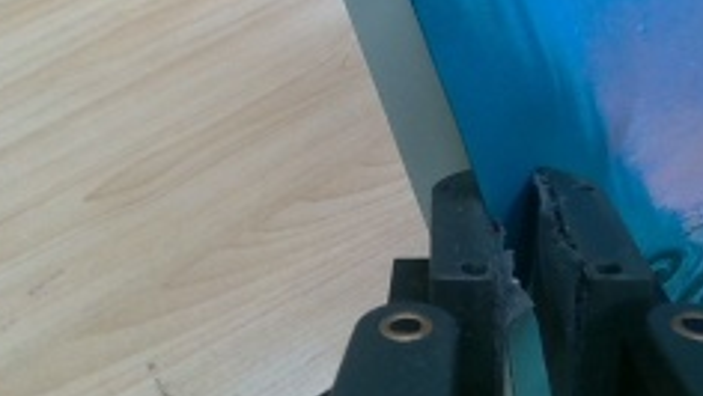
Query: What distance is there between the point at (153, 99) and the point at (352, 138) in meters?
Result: Around 0.095 m.
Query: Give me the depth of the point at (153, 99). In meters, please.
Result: Around 0.313 m.
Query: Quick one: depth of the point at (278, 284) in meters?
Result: Around 0.261 m.
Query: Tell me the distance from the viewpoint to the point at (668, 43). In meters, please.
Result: Around 0.098 m.
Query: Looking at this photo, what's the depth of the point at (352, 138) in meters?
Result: Around 0.293 m.
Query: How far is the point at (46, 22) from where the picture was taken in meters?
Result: Around 0.342 m.
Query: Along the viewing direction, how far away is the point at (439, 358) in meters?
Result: Around 0.065 m.
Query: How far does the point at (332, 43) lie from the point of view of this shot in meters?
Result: Around 0.323 m.
